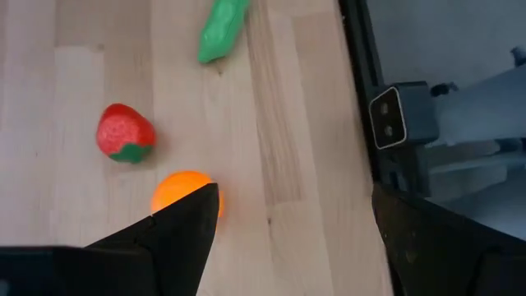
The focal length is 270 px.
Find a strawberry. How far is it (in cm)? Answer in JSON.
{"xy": [124, 134], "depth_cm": 20.0}
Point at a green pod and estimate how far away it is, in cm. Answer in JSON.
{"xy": [222, 30], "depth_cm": 23.6}
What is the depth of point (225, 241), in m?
0.23
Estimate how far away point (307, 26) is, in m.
0.27
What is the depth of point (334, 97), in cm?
25.5
